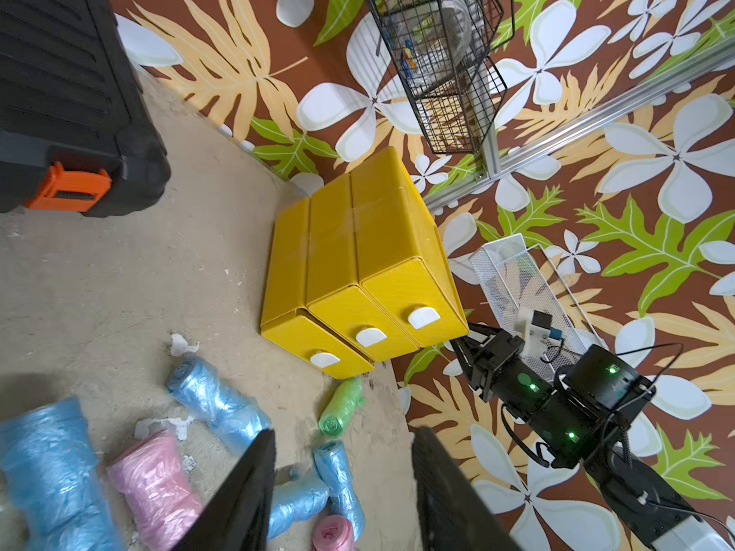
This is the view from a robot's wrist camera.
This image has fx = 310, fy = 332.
point (172, 484) depth estimate:
219mm
closer to viewer point (362, 435) vs point (667, 262):
point (362, 435)
point (325, 521) distance from viewpoint:
365mm
distance between point (147, 225) and point (87, 54):
138mm
